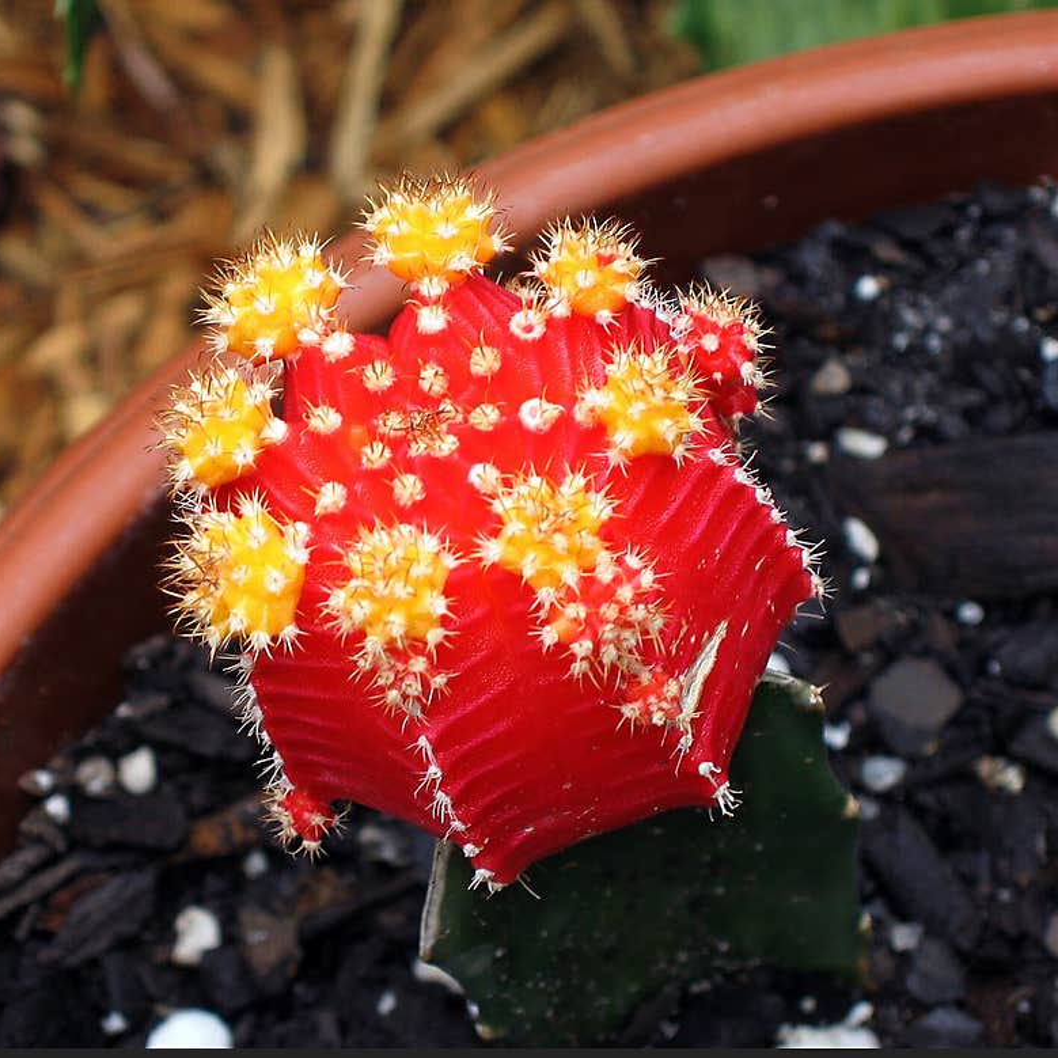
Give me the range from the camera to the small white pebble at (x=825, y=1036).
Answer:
Approx. 18.5 centimetres.
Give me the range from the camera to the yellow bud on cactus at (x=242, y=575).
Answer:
Approx. 13.5 centimetres.
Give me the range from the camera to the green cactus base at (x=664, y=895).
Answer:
Approx. 16.6 centimetres.
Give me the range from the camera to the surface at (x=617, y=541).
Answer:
Approx. 13.7 centimetres.
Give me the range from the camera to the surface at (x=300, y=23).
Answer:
Approx. 28.7 centimetres.
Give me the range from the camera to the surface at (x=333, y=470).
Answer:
Approx. 13.9 centimetres.
